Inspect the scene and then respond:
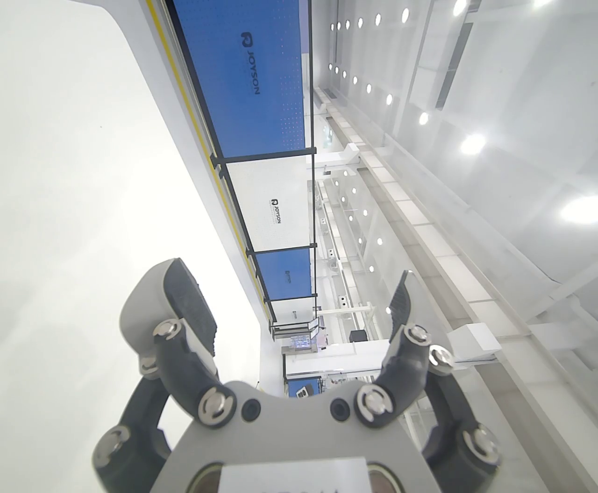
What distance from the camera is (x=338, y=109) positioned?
7731mm

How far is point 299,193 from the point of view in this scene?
2397 mm

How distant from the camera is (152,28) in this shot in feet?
4.41

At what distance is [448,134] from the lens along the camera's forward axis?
3855mm

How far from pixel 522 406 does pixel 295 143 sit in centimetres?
456.9

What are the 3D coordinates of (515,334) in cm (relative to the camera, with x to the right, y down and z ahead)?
(330.0, 109.8, 308.9)

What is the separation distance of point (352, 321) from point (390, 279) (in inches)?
62.80

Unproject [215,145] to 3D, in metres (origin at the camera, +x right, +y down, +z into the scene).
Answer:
(-0.832, -1.192, 2.156)

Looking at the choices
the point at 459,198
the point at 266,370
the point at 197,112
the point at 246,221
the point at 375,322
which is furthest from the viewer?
the point at 375,322

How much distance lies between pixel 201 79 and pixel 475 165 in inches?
162.64

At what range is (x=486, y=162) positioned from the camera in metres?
3.26

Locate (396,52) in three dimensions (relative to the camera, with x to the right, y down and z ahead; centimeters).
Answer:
(238.9, -497.7, 492.2)

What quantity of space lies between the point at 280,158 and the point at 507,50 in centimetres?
360.1

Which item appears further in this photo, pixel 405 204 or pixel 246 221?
pixel 405 204

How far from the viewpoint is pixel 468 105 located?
3.40 meters

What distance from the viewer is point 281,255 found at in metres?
3.01

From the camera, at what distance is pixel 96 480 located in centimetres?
19.1

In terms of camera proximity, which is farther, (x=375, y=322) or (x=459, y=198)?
(x=375, y=322)

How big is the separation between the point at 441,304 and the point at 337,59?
958.8 cm

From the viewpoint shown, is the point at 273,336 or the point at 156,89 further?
the point at 273,336

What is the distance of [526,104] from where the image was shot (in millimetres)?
2601

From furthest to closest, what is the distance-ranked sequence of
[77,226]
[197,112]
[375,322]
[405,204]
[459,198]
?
[375,322]
[405,204]
[459,198]
[197,112]
[77,226]

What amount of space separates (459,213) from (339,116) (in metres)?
5.61
